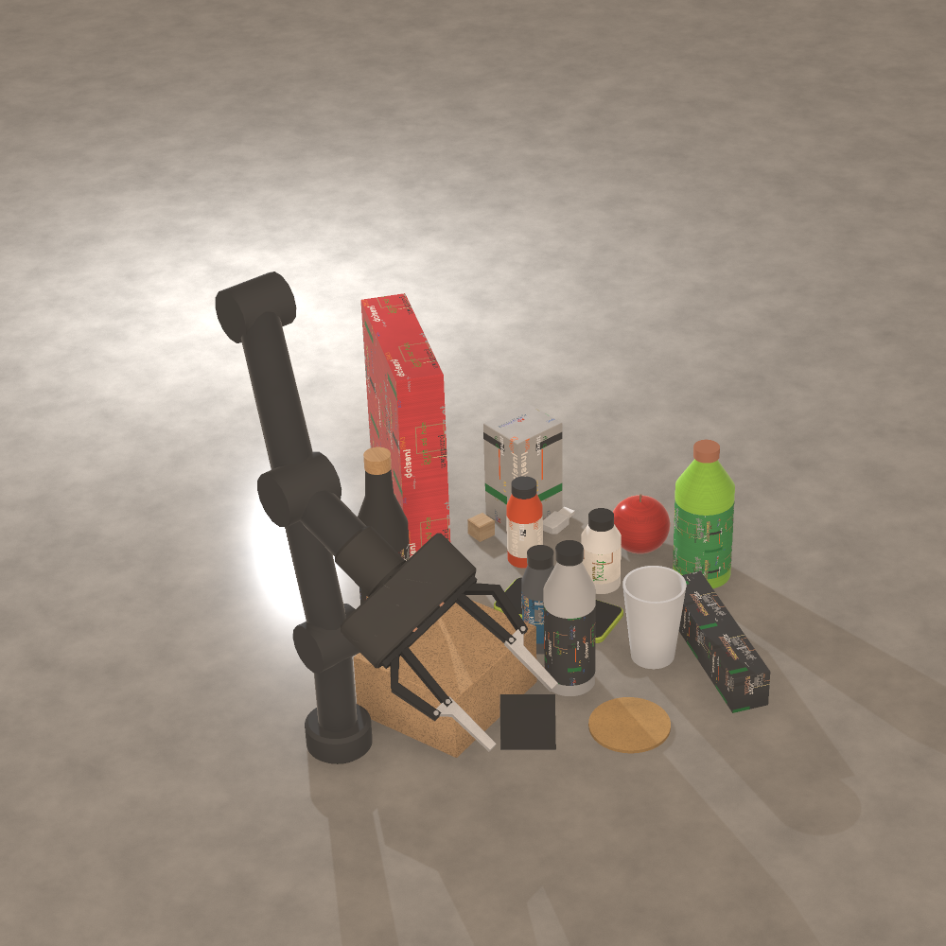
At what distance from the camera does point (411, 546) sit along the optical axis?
2402mm

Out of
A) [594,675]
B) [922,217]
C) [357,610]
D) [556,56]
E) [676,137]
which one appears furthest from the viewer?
[556,56]

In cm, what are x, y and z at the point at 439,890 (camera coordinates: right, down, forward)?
(-3.3, 41.1, 204.0)

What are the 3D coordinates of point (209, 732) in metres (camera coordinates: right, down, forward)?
(-0.286, 0.282, 2.249)

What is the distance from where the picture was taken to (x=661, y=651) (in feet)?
7.55

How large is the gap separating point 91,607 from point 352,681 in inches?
16.86

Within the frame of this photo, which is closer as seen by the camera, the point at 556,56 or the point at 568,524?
the point at 568,524

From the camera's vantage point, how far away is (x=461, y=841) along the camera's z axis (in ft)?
6.88

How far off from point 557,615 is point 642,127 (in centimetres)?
152.9

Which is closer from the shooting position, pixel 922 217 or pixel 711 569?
pixel 711 569

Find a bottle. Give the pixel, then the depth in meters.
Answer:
(704,516), 2.383 meters

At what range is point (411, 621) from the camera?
1.89 m

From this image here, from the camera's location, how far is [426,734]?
221.4cm

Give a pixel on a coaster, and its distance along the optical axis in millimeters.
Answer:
(629,725), 2234 millimeters

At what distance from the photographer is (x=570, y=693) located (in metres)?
2.28

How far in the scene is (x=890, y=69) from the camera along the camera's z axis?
372.6 centimetres

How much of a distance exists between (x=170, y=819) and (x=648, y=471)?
2.717 ft

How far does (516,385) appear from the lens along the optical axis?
284.2 cm

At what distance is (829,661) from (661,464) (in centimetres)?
44.1
